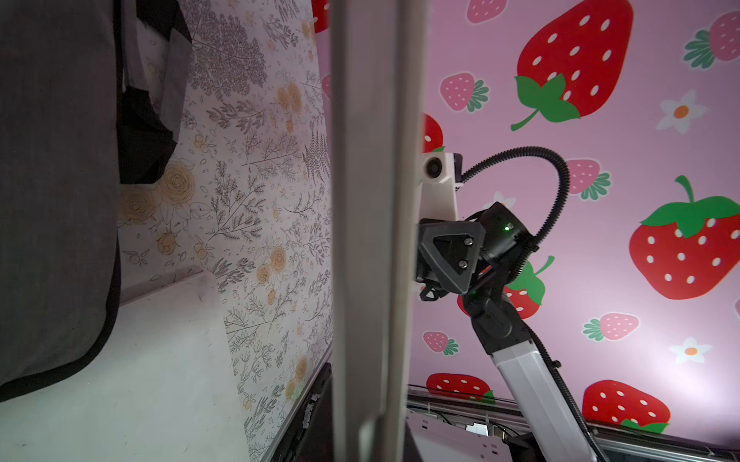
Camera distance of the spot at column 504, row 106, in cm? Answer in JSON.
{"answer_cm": 50.7}
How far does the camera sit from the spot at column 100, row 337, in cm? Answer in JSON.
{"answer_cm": 17.0}
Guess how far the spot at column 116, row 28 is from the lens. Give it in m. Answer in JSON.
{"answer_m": 0.179}
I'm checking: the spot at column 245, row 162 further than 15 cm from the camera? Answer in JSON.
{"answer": true}
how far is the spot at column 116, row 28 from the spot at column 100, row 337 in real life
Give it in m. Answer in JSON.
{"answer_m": 0.198}
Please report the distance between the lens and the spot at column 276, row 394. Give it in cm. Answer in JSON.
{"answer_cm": 39.5}
